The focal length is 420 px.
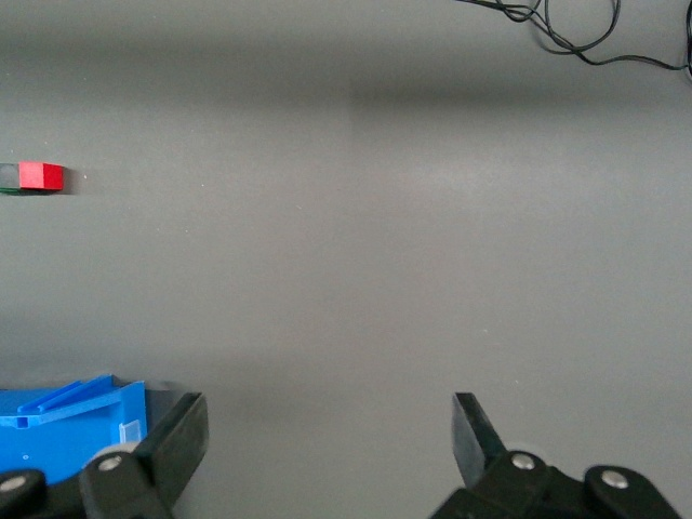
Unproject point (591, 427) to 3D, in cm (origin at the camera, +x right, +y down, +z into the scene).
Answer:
(34.7, 23.8, 59.1)

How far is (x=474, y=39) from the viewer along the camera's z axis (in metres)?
0.564

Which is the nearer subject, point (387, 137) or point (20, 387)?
point (387, 137)

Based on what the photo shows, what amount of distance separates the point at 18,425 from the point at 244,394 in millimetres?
268

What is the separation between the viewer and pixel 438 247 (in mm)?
586

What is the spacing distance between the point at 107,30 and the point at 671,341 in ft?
2.988

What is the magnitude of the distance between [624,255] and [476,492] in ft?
1.966

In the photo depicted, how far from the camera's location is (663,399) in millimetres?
583

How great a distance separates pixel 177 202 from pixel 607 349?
2.119 ft

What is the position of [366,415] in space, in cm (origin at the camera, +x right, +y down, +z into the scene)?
(2.5, 22.6, 60.9)

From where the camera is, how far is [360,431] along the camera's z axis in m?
0.612

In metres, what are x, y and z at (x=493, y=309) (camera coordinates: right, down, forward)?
(0.204, 0.068, 0.588)

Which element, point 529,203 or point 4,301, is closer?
point 529,203

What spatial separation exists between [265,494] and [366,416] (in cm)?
19.8

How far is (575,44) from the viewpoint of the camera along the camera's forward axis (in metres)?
0.556

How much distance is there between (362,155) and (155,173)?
0.302 metres

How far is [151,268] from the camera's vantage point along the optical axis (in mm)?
614

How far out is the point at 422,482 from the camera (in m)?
0.611

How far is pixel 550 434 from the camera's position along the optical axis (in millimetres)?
595

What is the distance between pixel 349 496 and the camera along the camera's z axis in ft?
2.032
